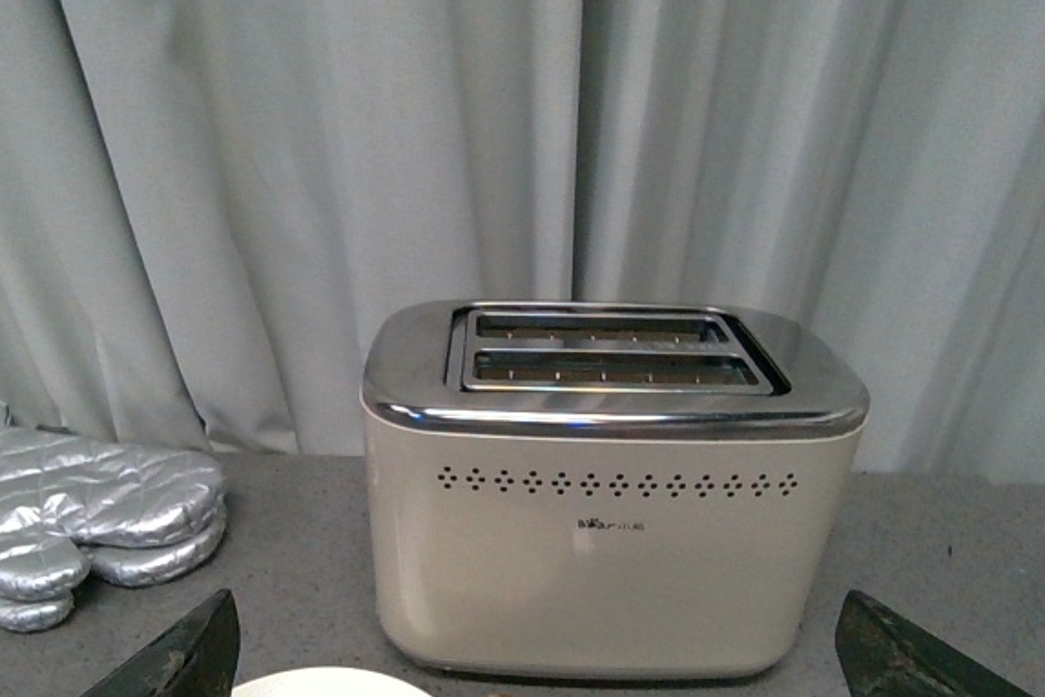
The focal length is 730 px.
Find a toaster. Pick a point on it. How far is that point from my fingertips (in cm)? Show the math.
Where the fingertips would meet: pixel (520, 609), depth ≈ 10.0 cm
Toaster: pixel (606, 482), depth ≈ 34.3 cm
Forward = object depth - fingertip depth = 34.3 - 10.0 = 24.3 cm
Right of the fingertips ≈ 5.9 cm
Down from the fingertips ≈ -0.6 cm
Distance = √(forward² + right² + down²) = √(24.3² + 5.9² + (-0.6)²) = 25.0 cm
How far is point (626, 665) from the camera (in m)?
0.41
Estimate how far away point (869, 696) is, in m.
0.09
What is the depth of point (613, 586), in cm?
37.7
